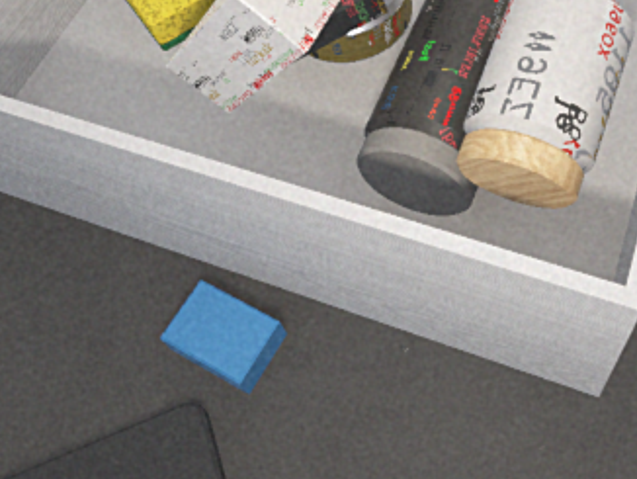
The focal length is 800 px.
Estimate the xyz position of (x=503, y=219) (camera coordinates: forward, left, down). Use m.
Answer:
(0.433, -0.102, -0.011)

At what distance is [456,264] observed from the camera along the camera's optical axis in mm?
314

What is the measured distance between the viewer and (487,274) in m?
0.310

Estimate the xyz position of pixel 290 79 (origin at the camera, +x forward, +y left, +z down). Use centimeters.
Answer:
(49.9, 1.7, -10.1)

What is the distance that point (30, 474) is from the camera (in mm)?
412

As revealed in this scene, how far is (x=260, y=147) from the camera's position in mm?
481

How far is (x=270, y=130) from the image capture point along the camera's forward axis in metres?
0.485

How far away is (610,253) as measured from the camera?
41.4cm

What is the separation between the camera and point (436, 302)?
1.187 ft

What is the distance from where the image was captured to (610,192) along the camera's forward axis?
0.428 metres

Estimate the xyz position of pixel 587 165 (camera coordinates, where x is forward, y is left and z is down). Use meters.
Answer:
(0.353, -0.123, -0.034)

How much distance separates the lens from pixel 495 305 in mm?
336
